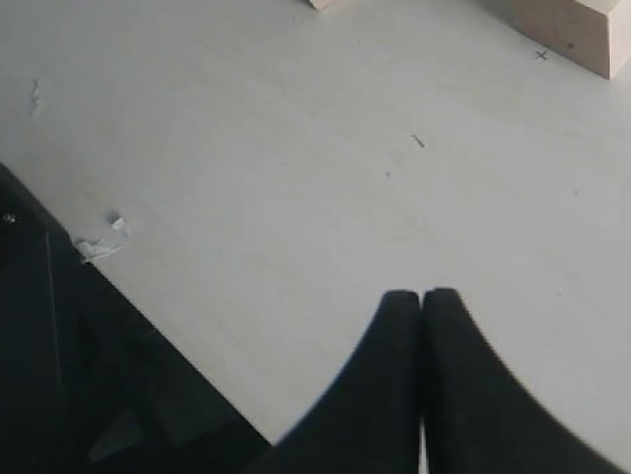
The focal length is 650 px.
Where do I need to move, side to side and up and down, to be pointing at the small pale wooden cube near x=597, y=28?
A) 113 millimetres right, 8 millimetres up B) 113 millimetres left, 8 millimetres up
A

Tell me how much farther the gripper must advance to line up with the small pale wooden cube near x=597, y=28.
A) 137 millimetres B) 299 millimetres
B

